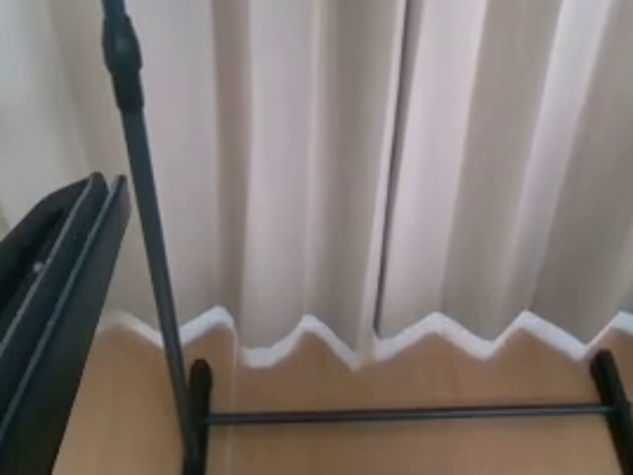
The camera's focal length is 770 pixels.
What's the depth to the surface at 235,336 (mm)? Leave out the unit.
1455

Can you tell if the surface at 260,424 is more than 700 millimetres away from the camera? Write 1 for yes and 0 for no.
1

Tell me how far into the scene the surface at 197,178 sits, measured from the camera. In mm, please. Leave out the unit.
1176

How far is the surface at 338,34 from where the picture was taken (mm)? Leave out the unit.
1009

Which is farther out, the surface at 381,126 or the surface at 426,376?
surface at 426,376

